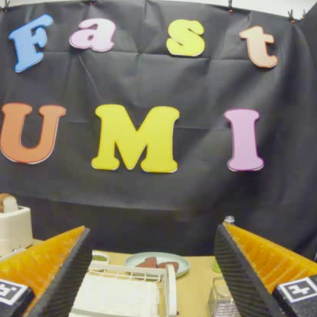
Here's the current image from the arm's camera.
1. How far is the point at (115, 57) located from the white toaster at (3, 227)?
36.5 in
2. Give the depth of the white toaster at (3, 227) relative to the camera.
23.5 in
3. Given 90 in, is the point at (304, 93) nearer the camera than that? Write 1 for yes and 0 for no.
1
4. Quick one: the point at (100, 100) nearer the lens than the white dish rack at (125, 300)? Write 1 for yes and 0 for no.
0
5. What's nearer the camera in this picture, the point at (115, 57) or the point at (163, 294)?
The point at (163, 294)
